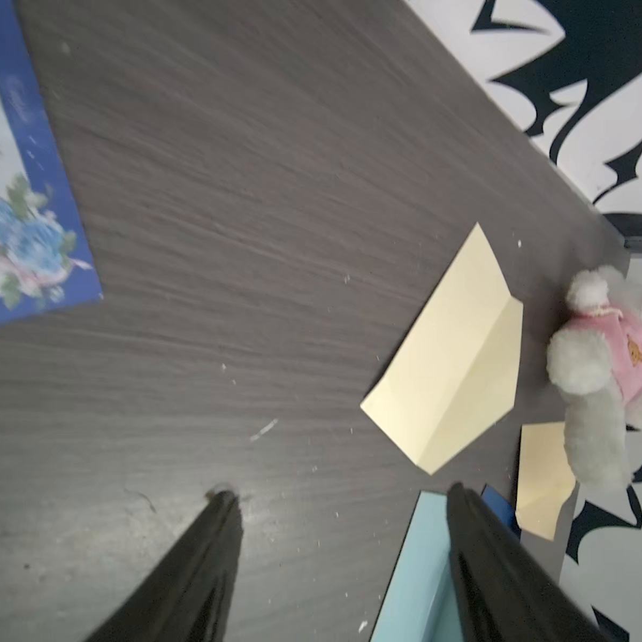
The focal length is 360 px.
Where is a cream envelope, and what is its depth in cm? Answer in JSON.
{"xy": [443, 393], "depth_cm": 37.4}
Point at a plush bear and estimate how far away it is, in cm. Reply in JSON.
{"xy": [625, 324], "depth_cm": 49.1}
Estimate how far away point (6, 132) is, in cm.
15.7
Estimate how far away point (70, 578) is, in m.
0.196
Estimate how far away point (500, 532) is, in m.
0.077
